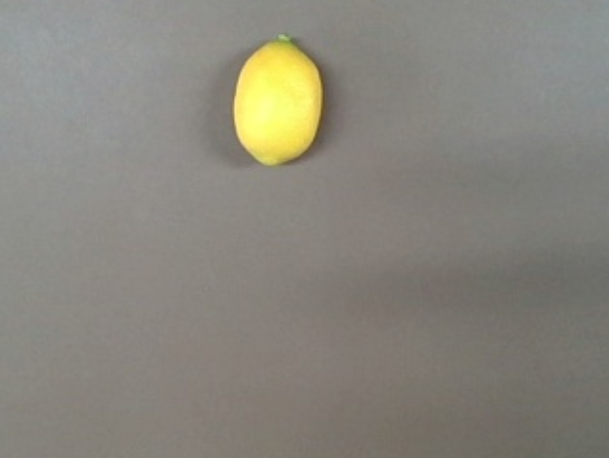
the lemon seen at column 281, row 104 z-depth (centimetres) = 51.7
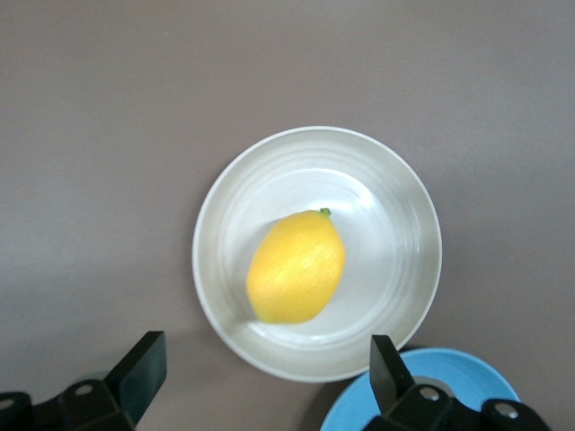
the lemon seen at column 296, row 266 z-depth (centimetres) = 22.2
